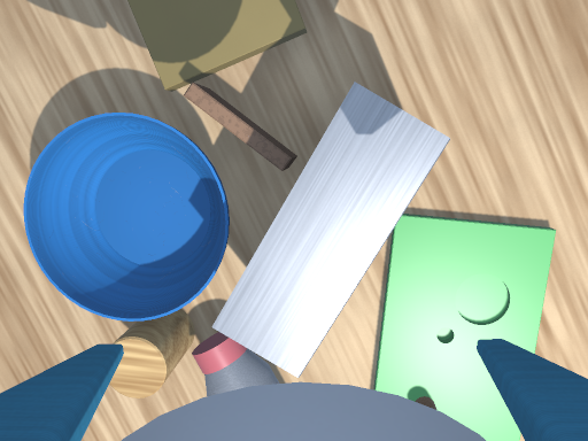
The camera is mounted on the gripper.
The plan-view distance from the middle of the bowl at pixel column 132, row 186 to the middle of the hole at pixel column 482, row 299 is 20cm.
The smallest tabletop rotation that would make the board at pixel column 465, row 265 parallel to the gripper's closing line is 84°.
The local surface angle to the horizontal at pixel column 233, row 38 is 0°.
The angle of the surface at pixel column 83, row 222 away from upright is 34°.
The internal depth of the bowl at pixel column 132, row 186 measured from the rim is 4cm.
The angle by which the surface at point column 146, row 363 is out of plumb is 90°.
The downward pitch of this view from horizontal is 80°.
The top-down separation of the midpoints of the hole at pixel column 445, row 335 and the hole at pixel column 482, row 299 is 3cm.
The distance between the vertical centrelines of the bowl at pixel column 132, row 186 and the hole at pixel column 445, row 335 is 19cm.
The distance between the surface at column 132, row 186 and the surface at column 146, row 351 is 10cm.
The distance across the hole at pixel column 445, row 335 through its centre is 1cm.
